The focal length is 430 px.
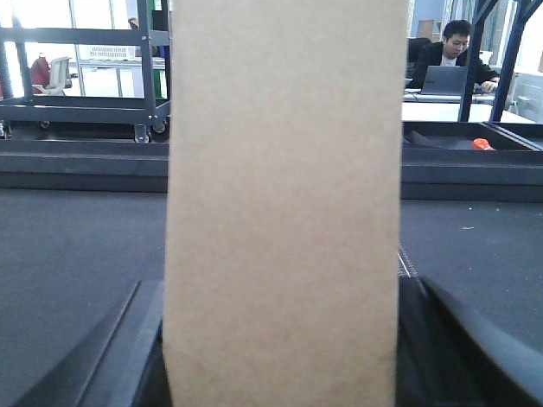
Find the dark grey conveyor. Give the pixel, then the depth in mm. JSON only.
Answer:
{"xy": [66, 256], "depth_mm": 710}

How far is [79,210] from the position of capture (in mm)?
884

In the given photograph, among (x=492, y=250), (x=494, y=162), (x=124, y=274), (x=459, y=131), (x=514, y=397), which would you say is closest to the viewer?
(x=514, y=397)

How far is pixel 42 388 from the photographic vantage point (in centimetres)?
7.5

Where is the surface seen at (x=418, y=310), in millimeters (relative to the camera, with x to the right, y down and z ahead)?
(32, 24, 96)

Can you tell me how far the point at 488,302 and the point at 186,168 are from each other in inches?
24.86

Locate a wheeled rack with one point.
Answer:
(83, 103)

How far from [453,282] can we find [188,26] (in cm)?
65.8

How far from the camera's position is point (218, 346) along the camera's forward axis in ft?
0.302

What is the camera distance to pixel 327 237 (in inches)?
3.60

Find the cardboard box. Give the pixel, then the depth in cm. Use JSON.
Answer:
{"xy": [286, 152], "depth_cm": 9.1}

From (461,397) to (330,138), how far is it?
54mm

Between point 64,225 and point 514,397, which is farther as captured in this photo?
point 64,225

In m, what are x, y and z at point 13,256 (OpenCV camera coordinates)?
(-0.420, 0.086, 0.706)

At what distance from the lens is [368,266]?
9.1 centimetres

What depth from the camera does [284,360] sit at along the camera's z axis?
9.2 centimetres

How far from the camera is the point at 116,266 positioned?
683 mm

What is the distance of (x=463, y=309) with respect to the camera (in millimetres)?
98

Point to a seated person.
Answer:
[450,58]

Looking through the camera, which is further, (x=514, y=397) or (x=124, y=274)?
(x=124, y=274)

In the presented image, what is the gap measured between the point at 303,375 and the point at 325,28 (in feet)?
0.242
